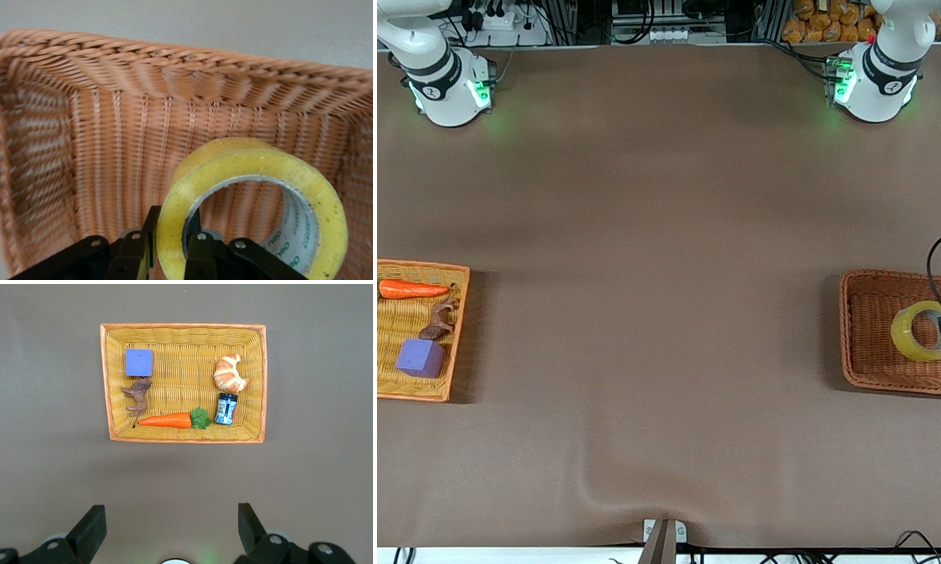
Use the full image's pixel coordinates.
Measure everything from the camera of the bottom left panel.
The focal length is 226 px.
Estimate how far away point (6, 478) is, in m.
0.654
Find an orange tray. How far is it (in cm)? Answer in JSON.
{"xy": [262, 382], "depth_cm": 54.9}
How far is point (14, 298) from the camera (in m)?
0.580
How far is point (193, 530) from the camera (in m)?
0.669
